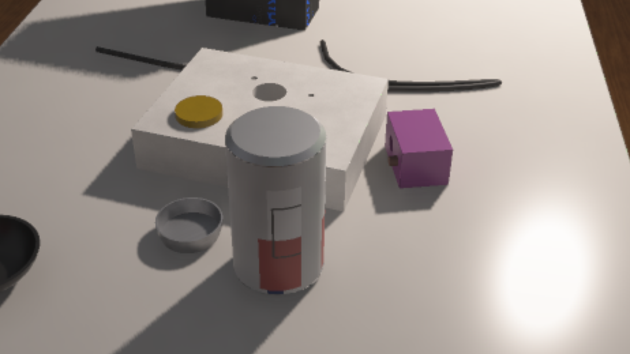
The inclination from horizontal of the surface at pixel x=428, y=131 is 0 degrees.
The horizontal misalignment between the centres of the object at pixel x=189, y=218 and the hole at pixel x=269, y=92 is 0.15 m.
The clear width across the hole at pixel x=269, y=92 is 0.03 m.
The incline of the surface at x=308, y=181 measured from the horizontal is 90 degrees.
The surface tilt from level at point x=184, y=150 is 90 degrees.
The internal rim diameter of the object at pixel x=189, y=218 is 0.05 m.
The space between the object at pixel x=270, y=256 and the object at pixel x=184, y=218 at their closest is 0.02 m.
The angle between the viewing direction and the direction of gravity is 52 degrees.
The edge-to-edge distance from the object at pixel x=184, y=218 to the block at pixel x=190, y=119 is 0.04 m.
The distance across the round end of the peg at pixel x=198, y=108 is 0.04 m.
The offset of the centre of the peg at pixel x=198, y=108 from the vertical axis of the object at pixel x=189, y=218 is 0.10 m.
